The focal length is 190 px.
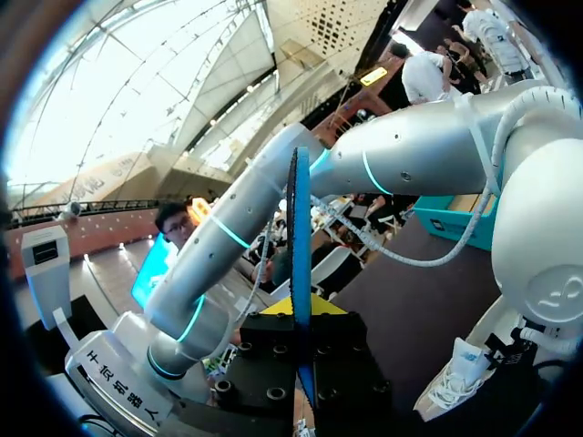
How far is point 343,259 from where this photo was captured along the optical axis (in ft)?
4.806

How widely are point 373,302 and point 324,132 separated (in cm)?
755.3

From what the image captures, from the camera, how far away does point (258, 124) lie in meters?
6.191

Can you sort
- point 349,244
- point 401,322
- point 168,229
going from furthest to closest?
point 349,244
point 168,229
point 401,322

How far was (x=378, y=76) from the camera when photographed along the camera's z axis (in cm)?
445.7

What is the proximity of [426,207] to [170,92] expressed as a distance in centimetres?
504.6

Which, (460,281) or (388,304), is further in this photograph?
(388,304)

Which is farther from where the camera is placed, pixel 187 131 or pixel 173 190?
pixel 173 190

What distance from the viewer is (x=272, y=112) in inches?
232.66

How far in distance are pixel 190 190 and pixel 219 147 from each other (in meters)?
1.801

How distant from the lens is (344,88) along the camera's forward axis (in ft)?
19.795

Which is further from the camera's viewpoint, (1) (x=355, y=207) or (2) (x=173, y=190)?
(2) (x=173, y=190)

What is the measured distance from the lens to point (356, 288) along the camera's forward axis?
827mm

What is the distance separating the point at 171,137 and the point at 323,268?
5.136 m

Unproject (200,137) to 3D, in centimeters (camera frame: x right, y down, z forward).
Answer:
(-309.9, -261.0, 472.5)

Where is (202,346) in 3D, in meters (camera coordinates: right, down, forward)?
(-0.198, 0.238, 0.279)

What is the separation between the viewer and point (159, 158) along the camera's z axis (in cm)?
393.1

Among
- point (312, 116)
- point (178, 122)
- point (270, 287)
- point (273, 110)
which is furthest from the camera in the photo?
point (312, 116)

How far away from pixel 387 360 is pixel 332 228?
2.455m

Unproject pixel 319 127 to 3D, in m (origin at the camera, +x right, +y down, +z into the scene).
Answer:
(0.601, -3.904, 7.015)

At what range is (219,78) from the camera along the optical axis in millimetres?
3612

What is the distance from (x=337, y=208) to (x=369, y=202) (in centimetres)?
51.1

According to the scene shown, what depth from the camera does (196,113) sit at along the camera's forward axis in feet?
12.984
